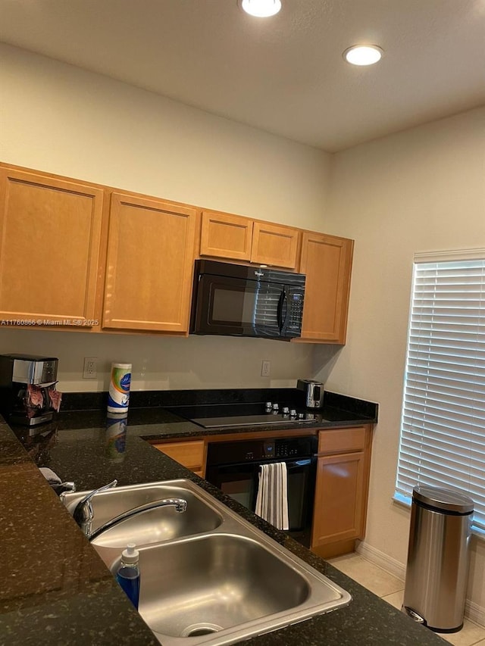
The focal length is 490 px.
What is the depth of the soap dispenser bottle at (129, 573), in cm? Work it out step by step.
Edge pixels: (133, 545), (133, 606)
Real size: about 12.1 cm
Apparent size = 606 - 545 = 61 px
Distance = focal length * real size / apparent size = 490 * 12.1 / 61 = 97.2 cm
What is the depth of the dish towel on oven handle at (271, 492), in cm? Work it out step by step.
Edge pixels: (277, 462), (280, 530)
Real size: about 39.2 cm
Apparent size = sqrt((280 - 277)^2 + (530 - 462)^2) = 68 px
Distance = focal length * real size / apparent size = 490 * 39.2 / 68 = 282.5 cm
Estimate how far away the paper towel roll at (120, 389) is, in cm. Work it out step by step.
Edge pixels: (121, 363), (117, 414)
Real size: about 29.2 cm
Apparent size = sqrt((121 - 117)^2 + (414 - 363)^2) = 51 px
Distance = focal length * real size / apparent size = 490 * 29.2 / 51 = 280.5 cm
